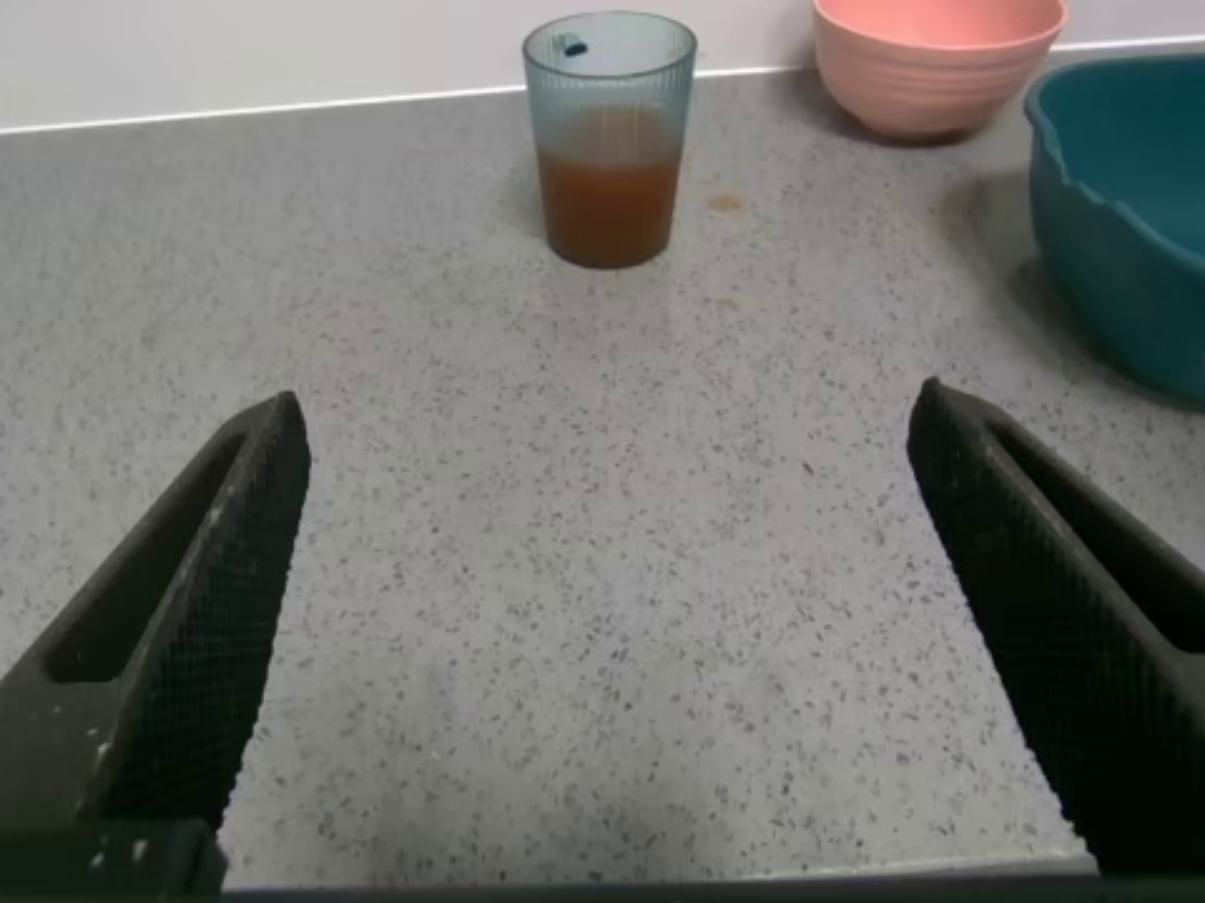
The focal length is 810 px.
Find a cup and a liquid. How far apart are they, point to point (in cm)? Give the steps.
Cup: pixel (601, 86), depth ≈ 36.5 cm
Liquid: pixel (606, 174), depth ≈ 39.8 cm
Offset across the image ≈ 2.9 cm
Depth offset = 39.8 - 36.5 = 3.3 cm
Total distance = √(offset across the image² + depth offset²) = √(2.9² + 3.3²) = 4.4 cm
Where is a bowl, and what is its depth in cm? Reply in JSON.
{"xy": [925, 61], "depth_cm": 46.0}
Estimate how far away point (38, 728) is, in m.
0.069
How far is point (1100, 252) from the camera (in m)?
0.336
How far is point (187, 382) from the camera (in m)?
0.397
